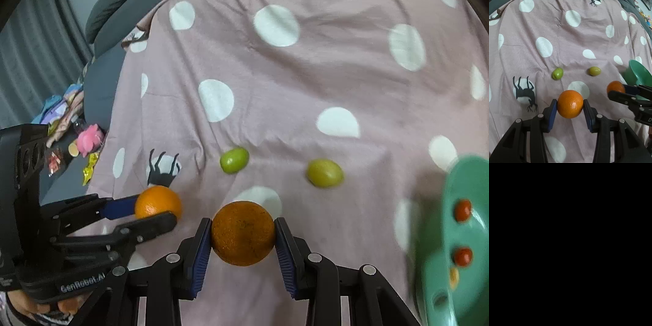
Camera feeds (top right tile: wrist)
Question: How far is the yellow-green fruit at [594, 71] from the green fruit at [557, 73]? Reply in plain English.
Answer: I'd say 127 millimetres.

Question: Does the green fruit at [557, 73] measure less than 10 millimetres from side to side? Return a boolean.
Answer: False

